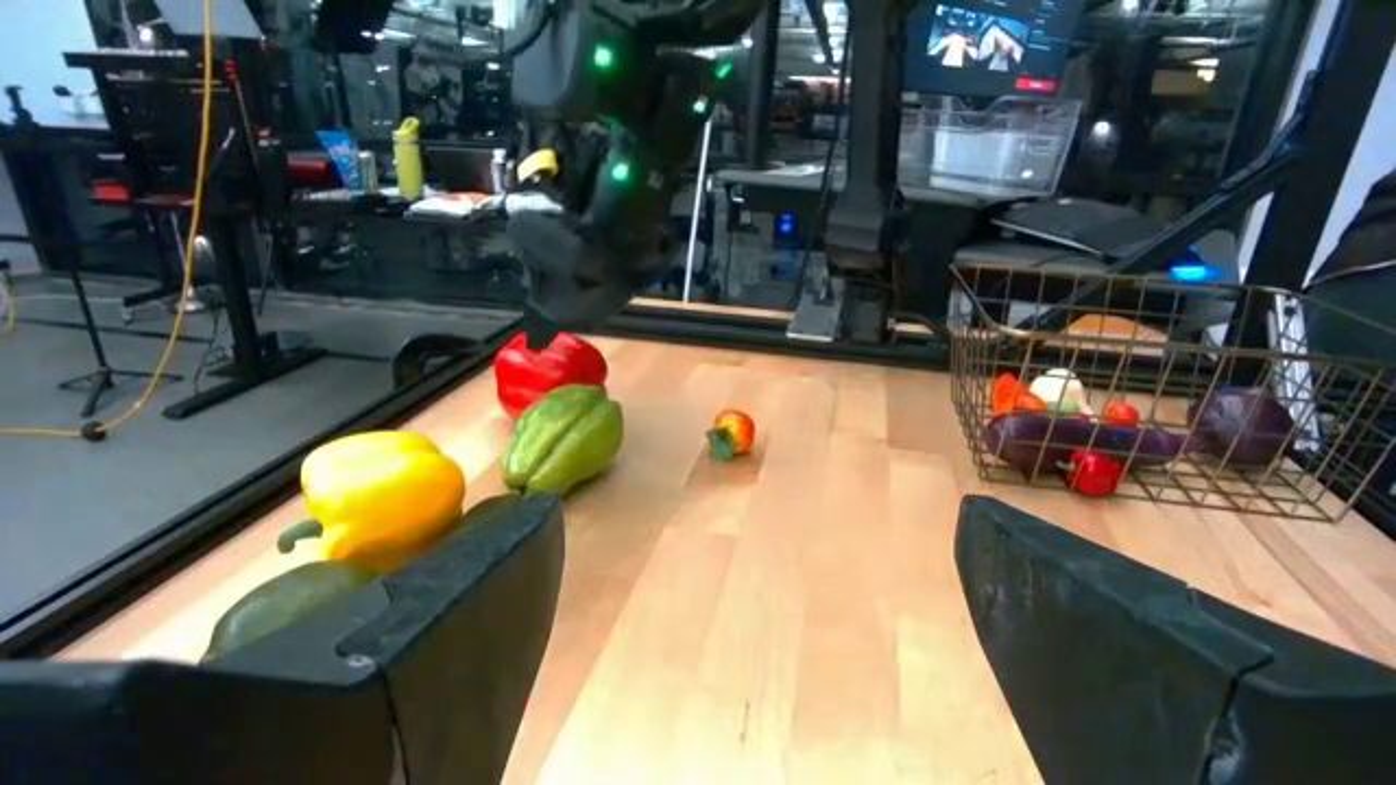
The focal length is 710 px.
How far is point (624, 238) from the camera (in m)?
0.462
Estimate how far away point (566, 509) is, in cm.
46.4
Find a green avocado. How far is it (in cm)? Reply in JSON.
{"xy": [321, 581], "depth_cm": 31.6}
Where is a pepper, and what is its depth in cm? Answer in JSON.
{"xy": [570, 428], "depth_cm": 46.6}
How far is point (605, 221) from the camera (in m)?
0.451
